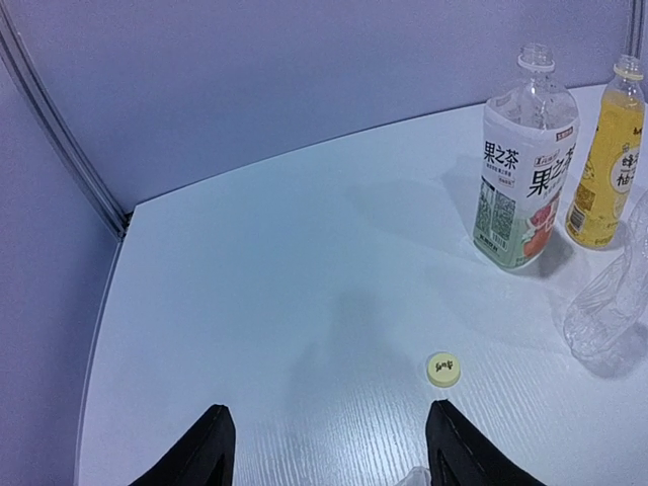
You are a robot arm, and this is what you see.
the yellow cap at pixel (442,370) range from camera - 10.8 inches
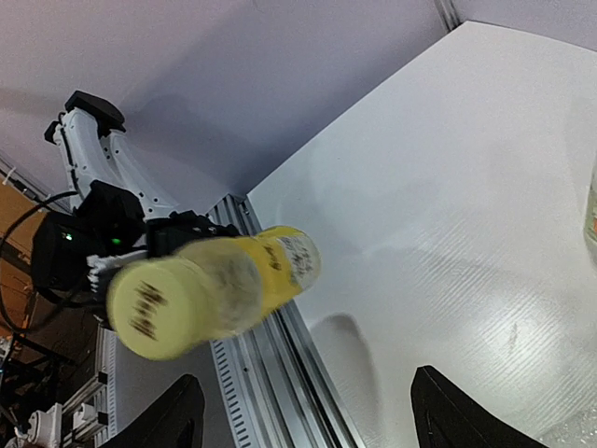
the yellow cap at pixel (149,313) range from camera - 3.3 inches
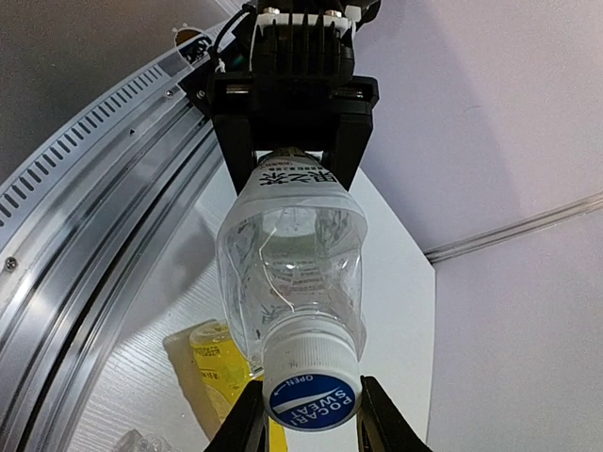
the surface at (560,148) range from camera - 21.7 inches
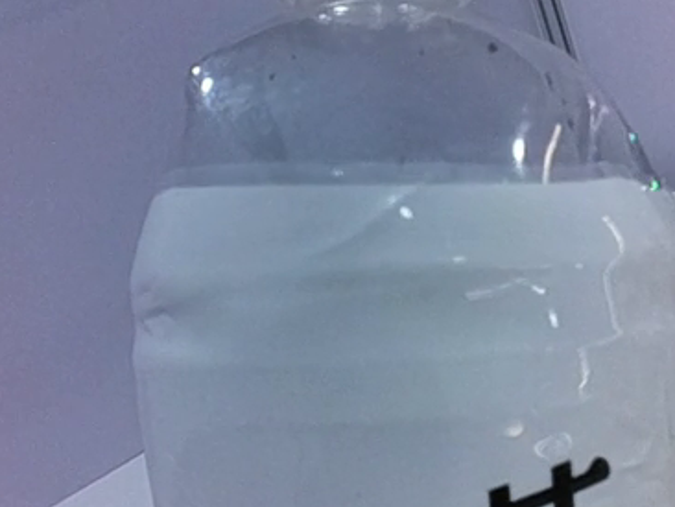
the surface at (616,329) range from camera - 2.4 inches
